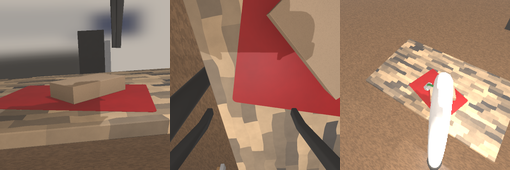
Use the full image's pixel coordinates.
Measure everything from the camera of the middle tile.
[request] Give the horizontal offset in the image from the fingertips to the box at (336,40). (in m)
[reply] Right by 0.122 m.
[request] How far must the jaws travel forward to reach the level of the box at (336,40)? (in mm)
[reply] 84 mm.
